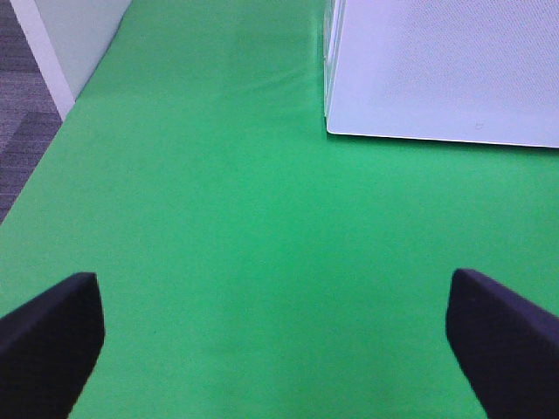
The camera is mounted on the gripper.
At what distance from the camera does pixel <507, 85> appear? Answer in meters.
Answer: 0.49 metres.
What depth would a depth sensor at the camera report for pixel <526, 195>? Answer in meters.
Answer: 0.50 metres.
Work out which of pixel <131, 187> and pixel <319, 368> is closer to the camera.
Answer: Pixel <319, 368>.
